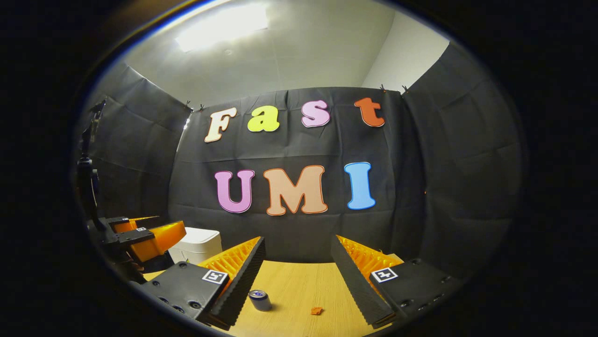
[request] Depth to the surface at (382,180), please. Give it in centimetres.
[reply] 78.3 centimetres.
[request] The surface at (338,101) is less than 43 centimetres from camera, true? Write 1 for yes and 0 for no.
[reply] 0
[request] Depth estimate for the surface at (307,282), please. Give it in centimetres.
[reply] 58.5 centimetres.
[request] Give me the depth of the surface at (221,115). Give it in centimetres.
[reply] 108.0 centimetres.
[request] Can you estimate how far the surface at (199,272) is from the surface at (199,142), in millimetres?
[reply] 1293 millimetres.
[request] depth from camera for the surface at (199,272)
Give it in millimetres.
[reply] 63 millimetres.
